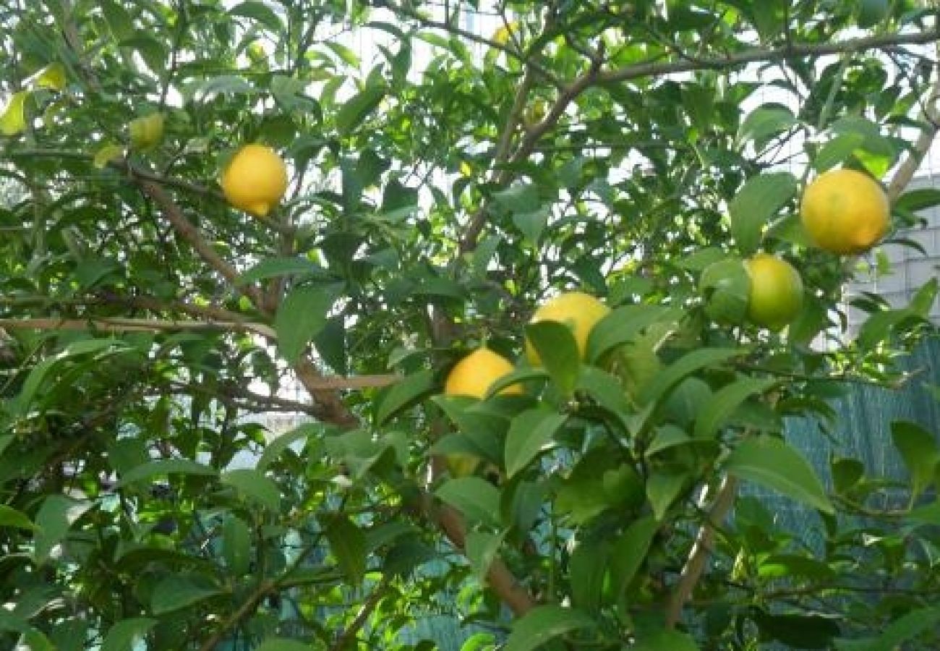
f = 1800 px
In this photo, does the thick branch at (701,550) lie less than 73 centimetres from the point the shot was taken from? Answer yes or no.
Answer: No.
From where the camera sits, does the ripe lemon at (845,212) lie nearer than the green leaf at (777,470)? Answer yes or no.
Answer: No.
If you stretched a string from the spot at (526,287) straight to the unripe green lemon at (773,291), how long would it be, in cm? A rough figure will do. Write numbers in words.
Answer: Seventy-six centimetres.
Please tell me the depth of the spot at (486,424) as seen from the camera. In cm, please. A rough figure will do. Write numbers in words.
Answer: One hundred thirty-three centimetres.
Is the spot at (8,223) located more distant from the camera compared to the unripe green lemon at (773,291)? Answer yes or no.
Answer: Yes.
